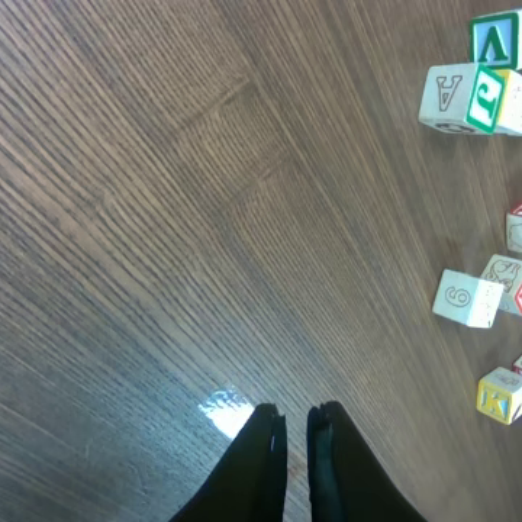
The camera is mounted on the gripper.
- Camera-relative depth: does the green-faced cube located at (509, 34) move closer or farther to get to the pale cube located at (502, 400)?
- farther
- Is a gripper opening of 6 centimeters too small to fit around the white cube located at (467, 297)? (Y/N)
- N
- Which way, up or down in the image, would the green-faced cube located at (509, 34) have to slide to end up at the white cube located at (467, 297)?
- down
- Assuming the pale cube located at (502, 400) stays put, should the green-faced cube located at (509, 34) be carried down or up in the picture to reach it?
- down
